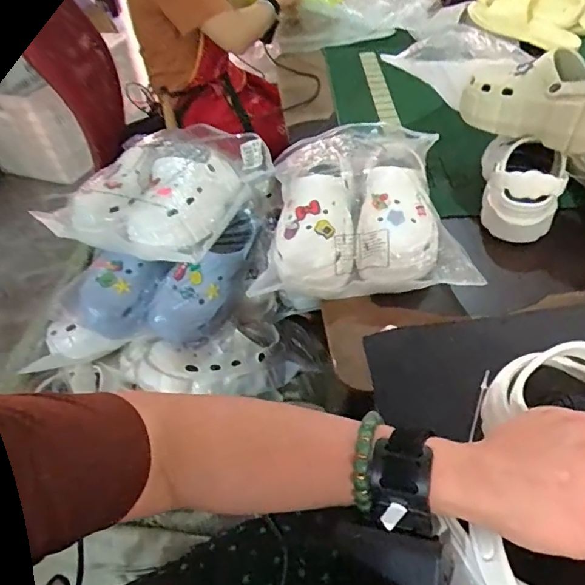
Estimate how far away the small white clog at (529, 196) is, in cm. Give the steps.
Endpoints: (524, 137), (524, 243)
True size ≈ 16.2 cm
Apparent size = 243 - 137 = 106 px
Focal length ≈ 480 px
Depth = focal length · true size / apparent size = 480 · 16.2 / 106 = 73.4 cm
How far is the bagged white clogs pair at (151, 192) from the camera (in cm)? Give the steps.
Endpoints: (84, 244), (254, 133)
True size ≈ 33.0 cm
Apparent size = √((254 - 84)² + (244 - 133)²) = 203 px
Depth = focal length · true size / apparent size = 480 · 33.0 / 203 = 78.0 cm
